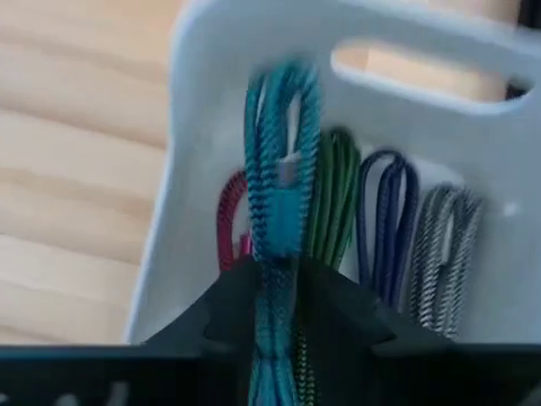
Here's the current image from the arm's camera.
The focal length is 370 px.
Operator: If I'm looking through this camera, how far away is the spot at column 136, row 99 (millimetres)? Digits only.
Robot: 181
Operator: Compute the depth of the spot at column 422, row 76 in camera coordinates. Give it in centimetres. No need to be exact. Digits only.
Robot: 20
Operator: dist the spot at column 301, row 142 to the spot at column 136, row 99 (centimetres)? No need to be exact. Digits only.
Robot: 11
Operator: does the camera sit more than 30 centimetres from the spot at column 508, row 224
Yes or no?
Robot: No.
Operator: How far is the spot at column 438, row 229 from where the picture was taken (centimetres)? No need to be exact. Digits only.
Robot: 16
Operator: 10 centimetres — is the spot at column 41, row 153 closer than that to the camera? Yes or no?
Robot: No.
